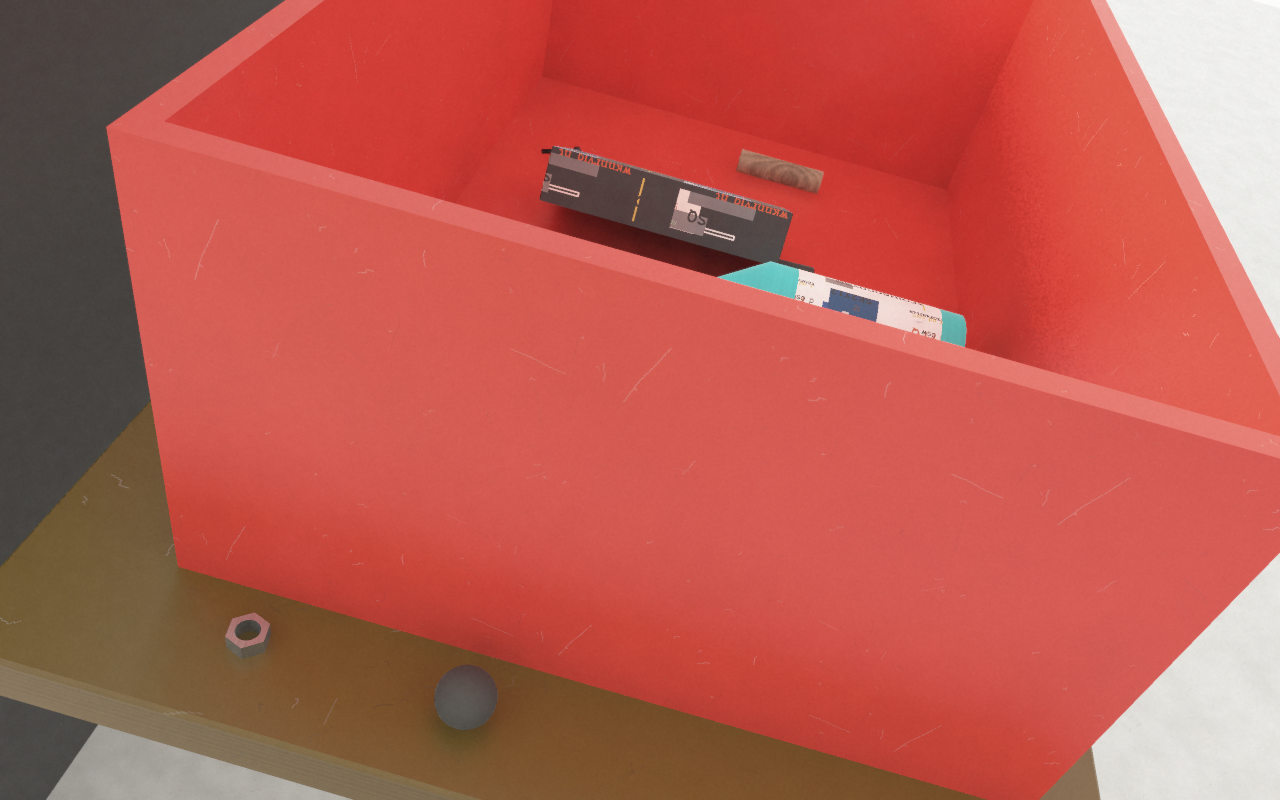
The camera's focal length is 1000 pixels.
Operator: From where this photo was taken, how far away is the box at 665,205? Round it.
Robot: about 26 inches
Operator: Guess how far the nut at 246,626 is from the lens. Round it.
Robot: about 17 inches
Operator: Which one is deeper in the image, the ball at 465,697 or the cylinder at 779,171?
Robot: the cylinder
Operator: Order the spot at pixel 814,209 and the spot at pixel 1079,608 by distance to the camera: which is closest?
Robot: the spot at pixel 1079,608
Operator: In terms of distance from the camera, does the spot at pixel 252,578 exceed the spot at pixel 271,282?
Robot: yes
Operator: depth from camera for the spot at pixel 697,642
Round it.
Robot: about 16 inches
Operator: what depth is the spot at pixel 871,574 at
Round it.
Robot: about 15 inches
